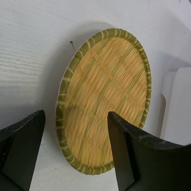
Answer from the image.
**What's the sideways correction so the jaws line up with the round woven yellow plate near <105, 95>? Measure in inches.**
Around 1.4 inches right.

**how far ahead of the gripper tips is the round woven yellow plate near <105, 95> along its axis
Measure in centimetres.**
That'd be 4.5 centimetres.

